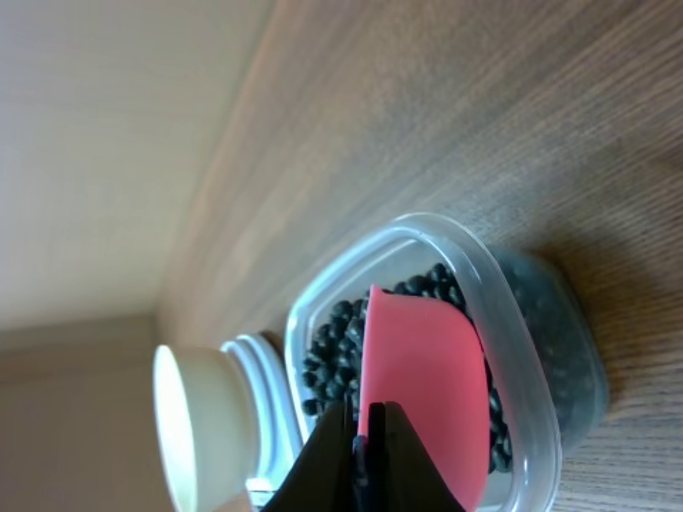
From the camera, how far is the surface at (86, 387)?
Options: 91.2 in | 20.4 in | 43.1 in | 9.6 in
43.1 in
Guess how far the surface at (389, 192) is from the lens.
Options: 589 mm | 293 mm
293 mm
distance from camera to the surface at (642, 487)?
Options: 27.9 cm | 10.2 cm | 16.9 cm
16.9 cm
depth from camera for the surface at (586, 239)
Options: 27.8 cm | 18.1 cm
18.1 cm
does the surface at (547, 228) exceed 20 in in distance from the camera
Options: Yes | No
No
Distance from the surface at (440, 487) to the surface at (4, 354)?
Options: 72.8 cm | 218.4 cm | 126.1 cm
126.1 cm
